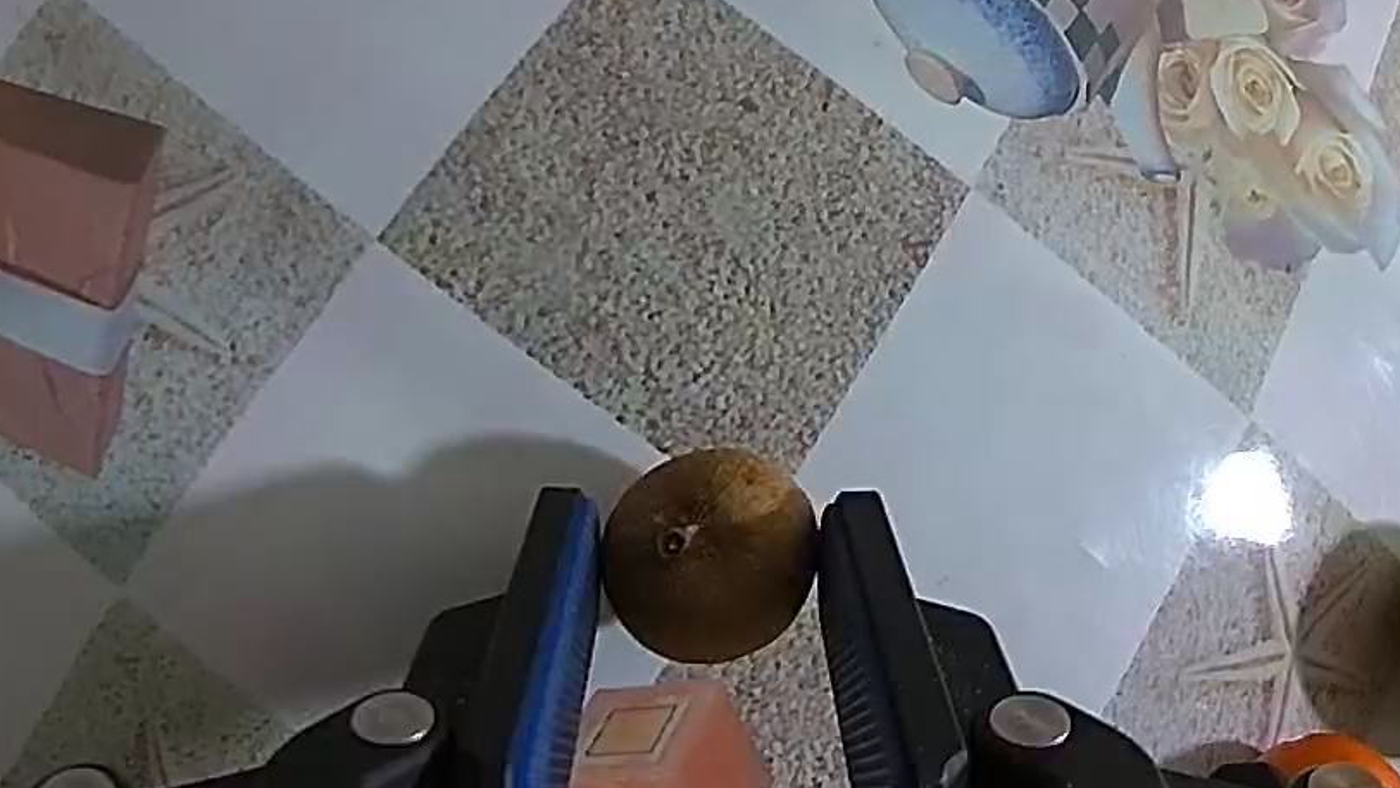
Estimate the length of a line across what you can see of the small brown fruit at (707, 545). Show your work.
True size ≈ 2.5 cm
Opposite edges: (703, 664), (712, 447)
Size in pixels = √((712 - 703)² + (664 - 447)²) = 217 px
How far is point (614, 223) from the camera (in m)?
0.147
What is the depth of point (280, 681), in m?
0.123
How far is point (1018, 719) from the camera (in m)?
0.075
